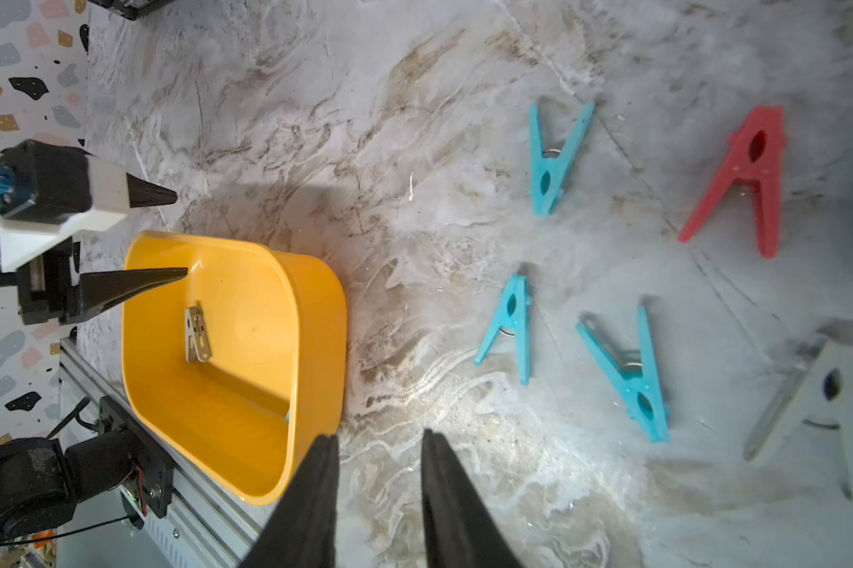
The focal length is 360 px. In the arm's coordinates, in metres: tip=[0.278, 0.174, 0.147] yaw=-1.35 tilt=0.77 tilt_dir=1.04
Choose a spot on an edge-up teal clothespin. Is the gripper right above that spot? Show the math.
Edge-up teal clothespin: at (638, 387)
Spot straight below the gripper: (516, 351)
Gap right in the picture: about 0.057 m
Gap up in the picture: about -0.005 m
Picture right, in the arm's axes = (cos(yaw), sin(yaw)) = (cos(-1.35), sin(-1.35)) = (0.219, -0.976)
Picture up, in the arm's axes = (-sin(yaw), cos(yaw)) = (0.976, 0.219)
Move = gap right * picture right + gap up * picture up = 0.057 * (0.219, -0.976) + (-0.005) * (0.976, 0.219) = (0.008, -0.057) m
Target = tip + move = (0.278, 0.174) + (0.008, -0.057) = (0.286, 0.117) m
Distance to move = sqrt(0.008^2 + (-0.057)^2) = 0.058 m
Lined up (within 0.02 m)? 0.058 >= 0.02, so no
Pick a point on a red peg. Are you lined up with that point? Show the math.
Red peg: at (751, 165)
Spot straight below the gripper: (516, 351)
Gap right in the picture: about 0.094 m
Gap up in the picture: about 0.085 m
Picture right, in the arm's axes = (cos(yaw), sin(yaw)) = (cos(-1.35), sin(-1.35)) = (0.219, -0.976)
Picture up, in the arm's axes = (-sin(yaw), cos(yaw)) = (0.976, 0.219)
Move = gap right * picture right + gap up * picture up = 0.094 * (0.219, -0.976) + 0.085 * (0.976, 0.219) = (0.104, -0.073) m
Target = tip + move = (0.278, 0.174) + (0.104, -0.073) = (0.382, 0.101) m
Distance to move = sqrt(0.104^2 + (-0.073)^2) = 0.127 m
Lined up (within 0.02 m)? 0.127 >= 0.02, so no
